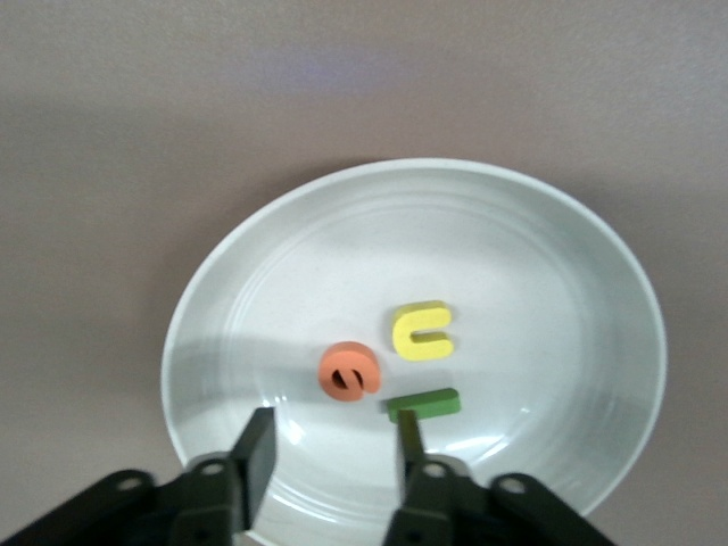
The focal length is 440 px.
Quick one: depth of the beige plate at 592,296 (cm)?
Around 17.0 centimeters.
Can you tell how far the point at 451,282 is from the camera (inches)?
Around 6.9 inches.
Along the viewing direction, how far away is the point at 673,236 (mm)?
Around 176 millimeters.
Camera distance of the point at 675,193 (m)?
Around 0.170 meters.
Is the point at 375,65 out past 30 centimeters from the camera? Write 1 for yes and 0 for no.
0
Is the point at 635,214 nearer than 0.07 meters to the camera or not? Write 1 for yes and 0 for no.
0
